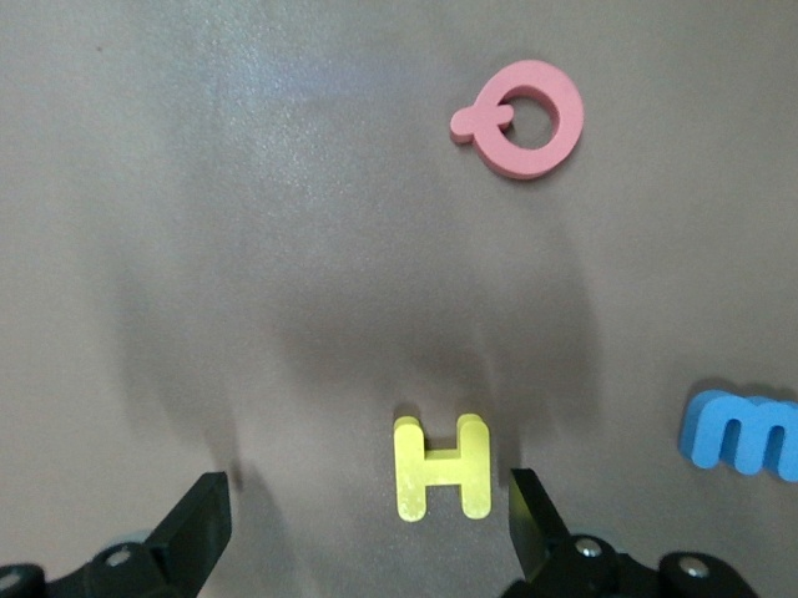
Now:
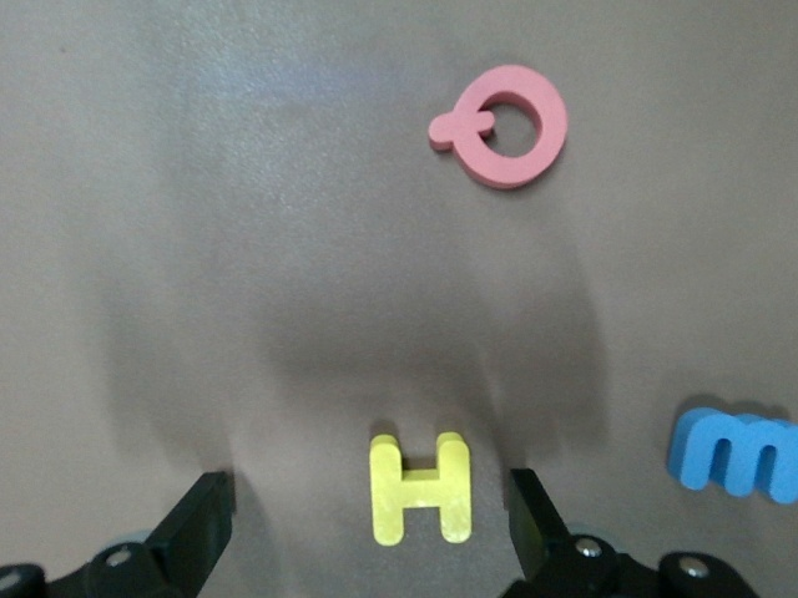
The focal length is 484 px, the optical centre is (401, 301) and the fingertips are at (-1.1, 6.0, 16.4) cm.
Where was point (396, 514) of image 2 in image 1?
[419, 491]
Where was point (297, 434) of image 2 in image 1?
[319, 416]
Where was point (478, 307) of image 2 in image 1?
[496, 293]
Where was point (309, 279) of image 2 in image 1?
[335, 267]
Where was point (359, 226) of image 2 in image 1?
[383, 216]
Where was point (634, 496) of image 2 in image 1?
[645, 475]
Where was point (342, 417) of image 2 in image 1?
[366, 400]
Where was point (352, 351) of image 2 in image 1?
[376, 336]
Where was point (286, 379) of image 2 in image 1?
[312, 363]
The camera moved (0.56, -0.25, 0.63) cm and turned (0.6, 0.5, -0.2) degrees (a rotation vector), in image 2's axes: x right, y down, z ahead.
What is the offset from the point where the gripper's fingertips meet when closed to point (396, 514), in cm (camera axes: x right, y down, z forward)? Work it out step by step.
Match in image 1: (419, 491)
Lens distortion: small
Without the rotation = (419, 491) rotated by (-0.6, -0.5, 0.2) degrees = (414, 497)
Shift in x = 414 - 396 = 18 px
Pixels from centre = 414 - 401 = 13 px
Depth = (focal length * move right - pixels from centre * move ahead) / shift = (484 * 0.56 - 13 * 0.63) / 18 = (271.04 - 8.19) / 18 = 262.85 / 18 = 14.6 cm
Right of the camera = (x - centre x) * depth / focal length = (396 - 401) * 14.6 / 484 = -0.2 cm
Down from the camera = (y - centre y) * depth / focal length = (514 - 301) * 14.6 / 484 = 6.4 cm
Offset = (right, down, depth) - fingertips = (-0.2, 6.4, 14.6) - (-1.1, 6.0, 16.4) = (0.9, 0.4, -1.8) cm
Would closing now pinch that exact spot? yes
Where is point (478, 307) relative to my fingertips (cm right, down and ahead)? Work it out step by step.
Match in image 1: (496, 293)
Lens distortion: small
Without the rotation = (496, 293) rotated by (-0.6, -0.5, 0.2) degrees = (492, 298)
Shift in x = 492 - 478 = 14 px
Pixels from centre = 492 - 401 = 91 px
Depth = (focal length * move right - pixels from centre * move ahead) / shift = (484 * 0.56 - 91 * 0.63) / 14 = (271.04 - 57.33) / 14 = 213.71 / 14 = 15.3 cm
Right of the camera = (x - centre x) * depth / focal length = (478 - 401) * 15.3 / 484 = 2.4 cm
Down from the camera = (y - centre y) * depth / focal length = (307 - 301) * 15.3 / 484 = 0.2 cm
Offset = (right, down, depth) - fingertips = (2.4, 0.2, 15.3) - (-1.1, 6.0, 16.4) = (3.5, -5.8, -1.1) cm
Would closing now pinch that exact spot? no
